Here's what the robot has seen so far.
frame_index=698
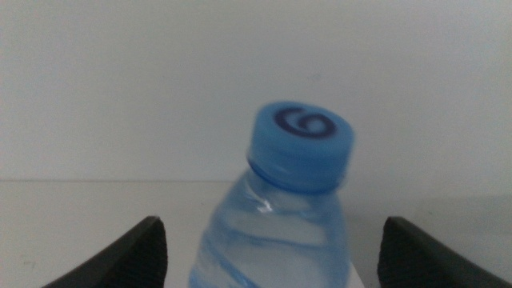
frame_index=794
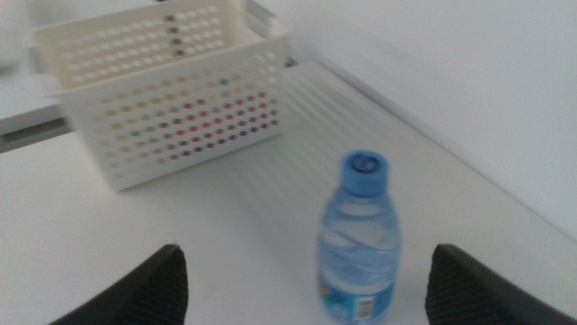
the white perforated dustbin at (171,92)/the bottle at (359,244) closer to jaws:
bottle
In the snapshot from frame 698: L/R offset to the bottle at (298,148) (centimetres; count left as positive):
-3.2
